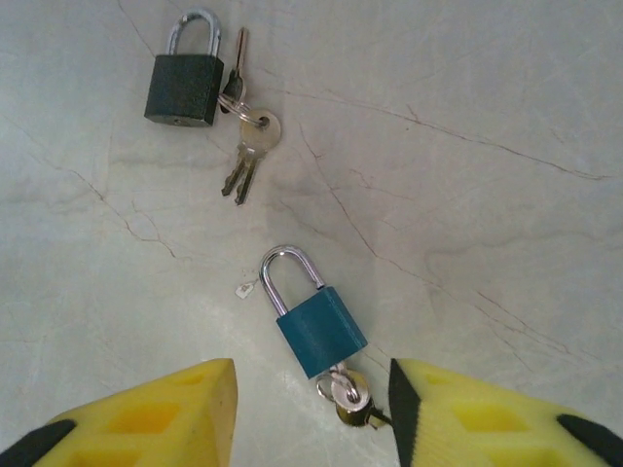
1. If fog creeps into the image from the top edge, which of the key near (235, 88) or the teal metal padlock near (318, 328) is swallowed first?
the key
2. Suppose the dark padlock near (185, 87) is centered in the frame; which way should the camera turn to center the teal metal padlock near (318, 328) instead, right or left?
right
3. If you pan a magnifier upward starting at the photo's bottom edge, which of the teal metal padlock near (318, 328) or the key near (235, 88) does it pass over first?
the teal metal padlock
4. If the dark padlock near (185, 87) were in the middle of the frame, which direction, left or right, would the camera turn to put the teal metal padlock near (318, 328) there instead?
right
